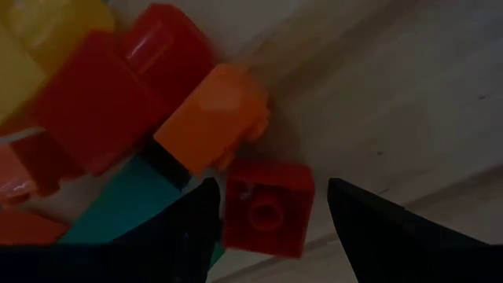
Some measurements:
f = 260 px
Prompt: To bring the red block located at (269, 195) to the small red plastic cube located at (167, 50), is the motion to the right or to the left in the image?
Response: left

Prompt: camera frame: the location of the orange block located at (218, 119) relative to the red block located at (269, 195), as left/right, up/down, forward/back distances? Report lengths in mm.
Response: left 16 millimeters, up 26 millimeters, back 17 millimeters

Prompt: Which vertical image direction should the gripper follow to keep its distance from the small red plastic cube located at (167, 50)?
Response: down

